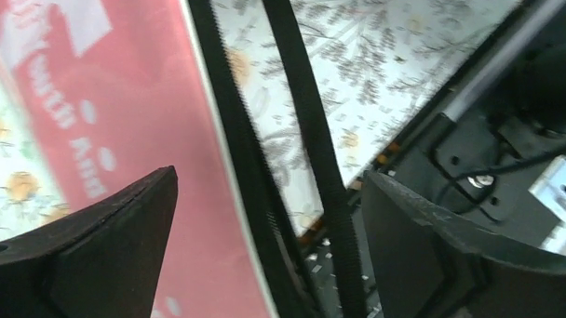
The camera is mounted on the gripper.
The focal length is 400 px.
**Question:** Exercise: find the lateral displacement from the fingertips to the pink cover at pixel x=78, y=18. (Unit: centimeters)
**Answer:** Left: 12.9 centimetres.

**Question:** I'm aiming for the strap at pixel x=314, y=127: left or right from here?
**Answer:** Right.

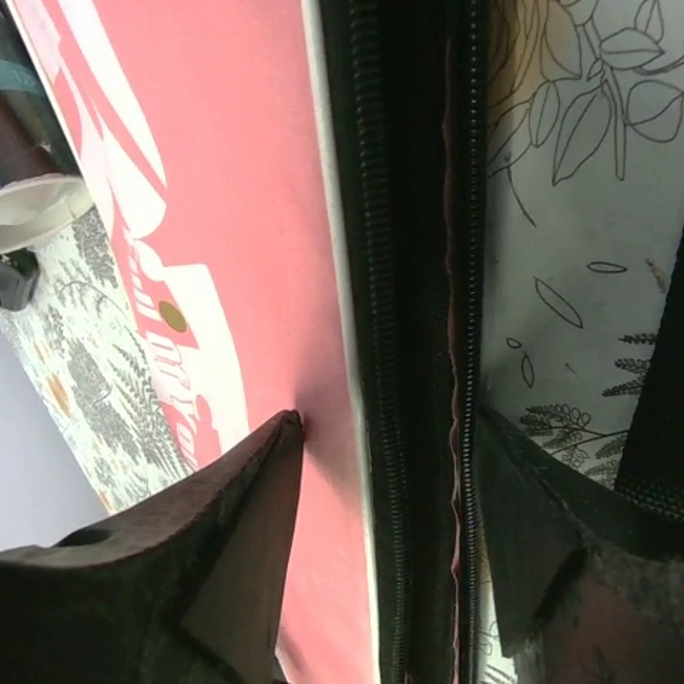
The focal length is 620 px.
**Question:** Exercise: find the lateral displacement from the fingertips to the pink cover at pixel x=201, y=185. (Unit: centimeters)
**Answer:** Left: 4.8 centimetres.

